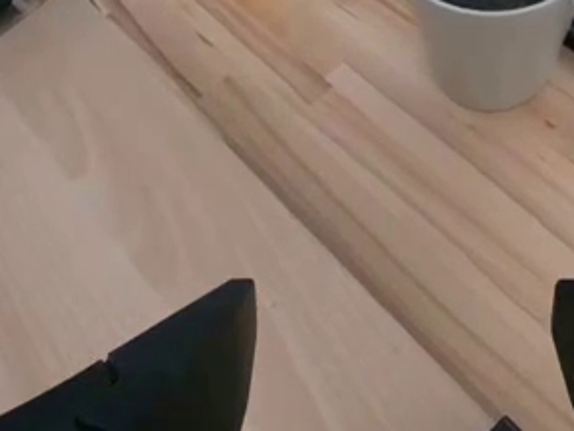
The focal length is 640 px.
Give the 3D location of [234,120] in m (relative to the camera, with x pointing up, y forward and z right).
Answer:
(0.082, 0.553, -0.044)

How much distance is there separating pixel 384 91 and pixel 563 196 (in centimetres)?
16.8

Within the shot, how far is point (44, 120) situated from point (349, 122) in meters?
0.233

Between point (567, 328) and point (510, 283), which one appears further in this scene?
point (510, 283)

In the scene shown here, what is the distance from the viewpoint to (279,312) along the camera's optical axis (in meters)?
0.313

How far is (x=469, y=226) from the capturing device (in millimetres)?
460

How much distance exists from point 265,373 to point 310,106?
289 millimetres

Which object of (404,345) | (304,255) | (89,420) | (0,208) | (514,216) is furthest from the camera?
(514,216)

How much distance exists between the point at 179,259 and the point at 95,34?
0.578ft

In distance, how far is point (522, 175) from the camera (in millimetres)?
464

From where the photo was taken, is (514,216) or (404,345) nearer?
(404,345)

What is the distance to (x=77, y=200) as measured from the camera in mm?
373

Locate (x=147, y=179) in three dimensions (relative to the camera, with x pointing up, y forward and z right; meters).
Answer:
(0.021, 0.365, -0.076)

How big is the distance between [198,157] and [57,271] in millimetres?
97

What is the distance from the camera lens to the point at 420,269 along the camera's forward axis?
458 millimetres

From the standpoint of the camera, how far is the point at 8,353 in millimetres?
346

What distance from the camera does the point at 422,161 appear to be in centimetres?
49.0

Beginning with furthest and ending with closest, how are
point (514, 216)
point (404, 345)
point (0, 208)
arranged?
point (514, 216) → point (0, 208) → point (404, 345)

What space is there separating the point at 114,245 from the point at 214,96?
0.816 feet

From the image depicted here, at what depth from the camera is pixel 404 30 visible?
21.43 inches

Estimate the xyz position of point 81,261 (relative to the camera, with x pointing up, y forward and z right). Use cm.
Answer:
(-2.4, 35.6, -10.9)

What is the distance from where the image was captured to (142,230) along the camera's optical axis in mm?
353

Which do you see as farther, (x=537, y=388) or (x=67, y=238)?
(x=537, y=388)
